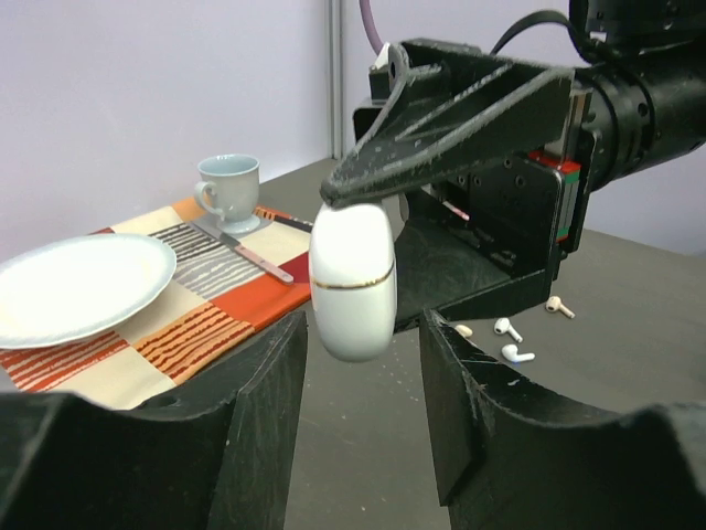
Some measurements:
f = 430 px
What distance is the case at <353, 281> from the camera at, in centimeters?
10.7cm
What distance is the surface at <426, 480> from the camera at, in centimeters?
31.7cm
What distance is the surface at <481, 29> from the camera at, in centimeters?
68.8cm
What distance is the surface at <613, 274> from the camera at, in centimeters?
55.5cm
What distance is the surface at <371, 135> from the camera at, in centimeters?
14.2cm
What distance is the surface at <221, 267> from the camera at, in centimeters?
55.0cm
